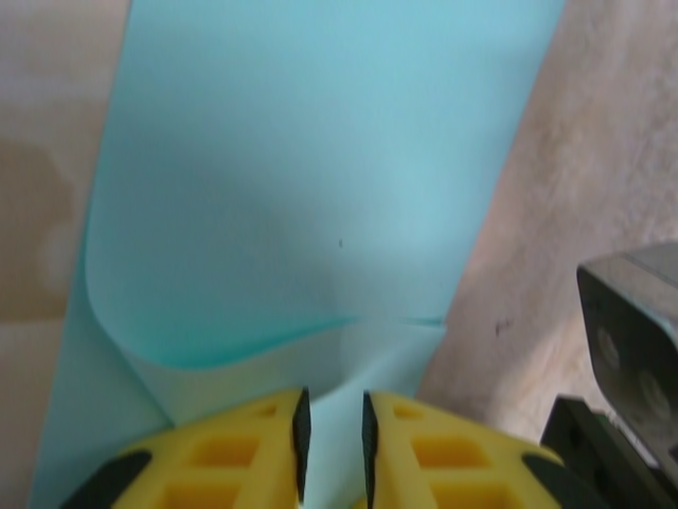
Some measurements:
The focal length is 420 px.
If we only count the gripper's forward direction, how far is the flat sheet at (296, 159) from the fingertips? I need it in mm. 5 millimeters in the pointing direction.
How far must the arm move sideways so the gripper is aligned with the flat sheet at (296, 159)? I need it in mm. About 7 millimeters to the left.
